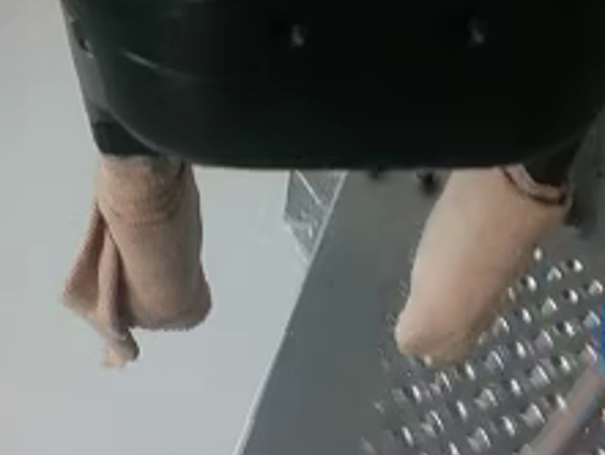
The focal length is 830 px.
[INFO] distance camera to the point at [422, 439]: 35.3 centimeters.
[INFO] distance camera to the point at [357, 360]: 37.5 centimeters.
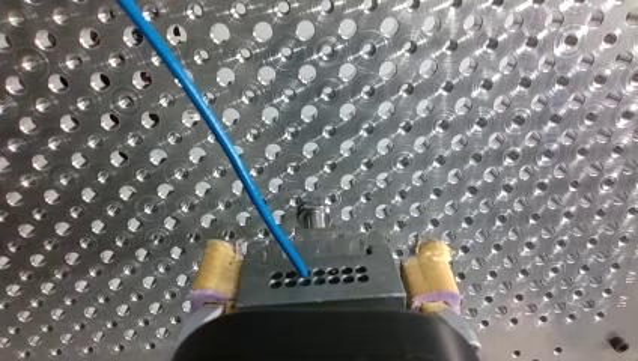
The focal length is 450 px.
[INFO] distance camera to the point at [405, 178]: 25.2 centimeters.
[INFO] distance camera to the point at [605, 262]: 28.7 centimeters.
